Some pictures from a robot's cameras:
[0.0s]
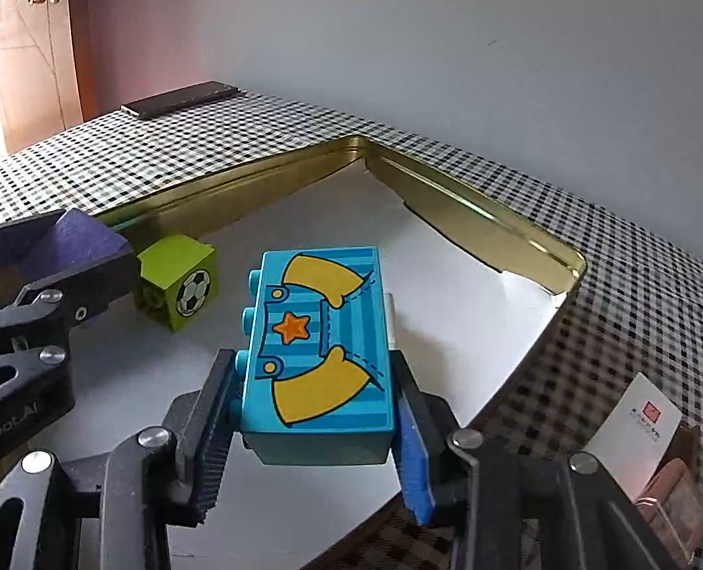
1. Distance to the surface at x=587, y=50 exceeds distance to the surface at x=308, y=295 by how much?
19.5 centimetres
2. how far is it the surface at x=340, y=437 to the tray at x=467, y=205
20.0 centimetres
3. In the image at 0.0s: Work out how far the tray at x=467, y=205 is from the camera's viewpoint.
25.4 centimetres
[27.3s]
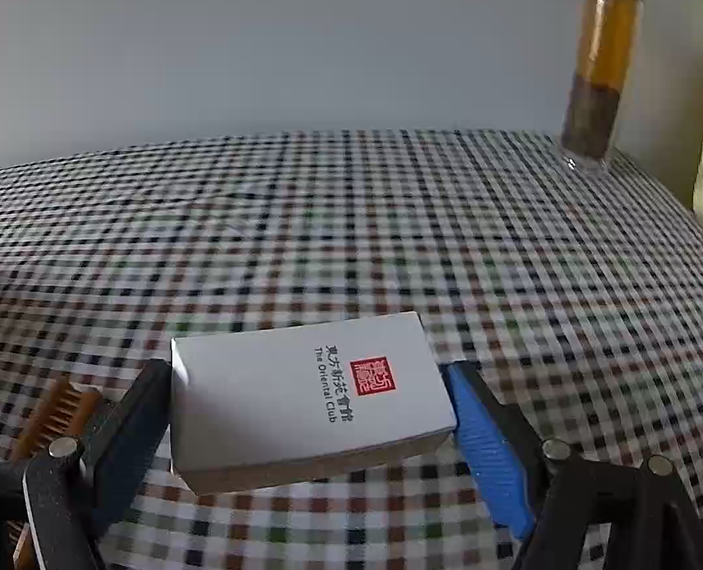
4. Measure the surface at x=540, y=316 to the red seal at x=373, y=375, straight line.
13.3 centimetres
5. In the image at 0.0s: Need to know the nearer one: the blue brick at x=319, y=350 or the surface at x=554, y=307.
The blue brick at x=319, y=350
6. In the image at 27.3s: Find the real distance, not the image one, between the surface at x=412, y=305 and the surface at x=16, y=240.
28.3 centimetres
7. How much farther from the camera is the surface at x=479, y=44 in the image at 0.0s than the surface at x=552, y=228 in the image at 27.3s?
11.0 centimetres
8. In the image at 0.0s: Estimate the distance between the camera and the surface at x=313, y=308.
11.3 centimetres
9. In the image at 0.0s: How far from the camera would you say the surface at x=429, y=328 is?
21.6 centimetres
